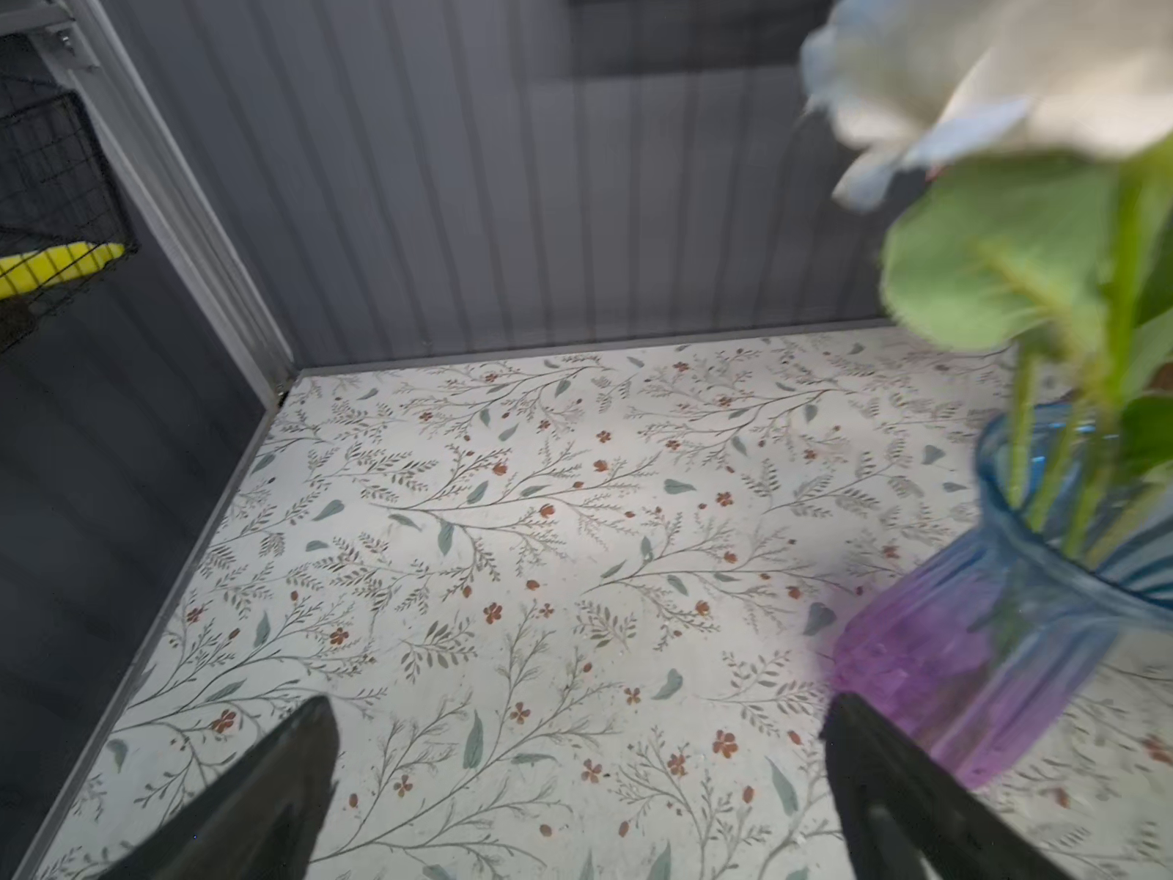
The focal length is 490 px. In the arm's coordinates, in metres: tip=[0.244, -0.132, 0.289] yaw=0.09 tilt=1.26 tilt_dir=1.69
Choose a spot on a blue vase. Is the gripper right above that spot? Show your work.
Blue vase: pixel (1017, 609)
Going straight down, the gripper lands: below the picture
Error right in the picture ≈ 0.185 m
Error up in the picture ≈ 0.072 m
Picture right, in the arm's axes = (cos(yaw), sin(yaw)) = (cos(0.09), sin(0.09)) = (0.996, 0.090)
Picture up, in the arm's axes = (-sin(yaw), cos(yaw)) = (-0.090, 0.996)
Move = error right × picture right + error up × picture up = 0.185 × (0.996, 0.090) + 0.072 × (-0.090, 0.996) = (0.178, 0.088) m
Target = tip + move = (0.244, -0.132) + (0.178, 0.088) = (0.422, -0.044) m
Length of the move = √(0.178² + 0.088²) = 0.199 m
Lined up (within 0.02 m)? 0.199 ≥ 0.02, so no
